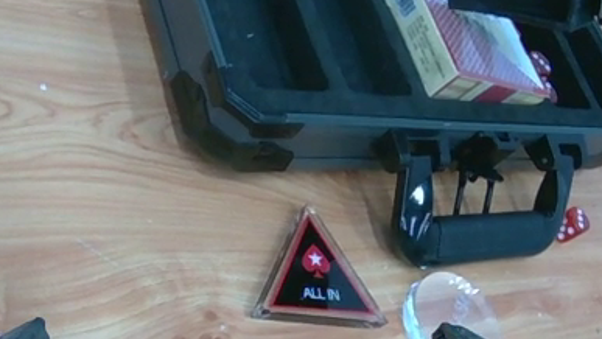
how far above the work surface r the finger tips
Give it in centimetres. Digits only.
12.2
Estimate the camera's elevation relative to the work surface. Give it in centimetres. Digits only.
24.8
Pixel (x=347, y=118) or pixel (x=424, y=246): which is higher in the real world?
pixel (x=347, y=118)
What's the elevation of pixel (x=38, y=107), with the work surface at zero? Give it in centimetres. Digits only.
0.0
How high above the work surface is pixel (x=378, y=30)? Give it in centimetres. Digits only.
4.9
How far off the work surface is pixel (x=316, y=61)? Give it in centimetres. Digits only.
4.9
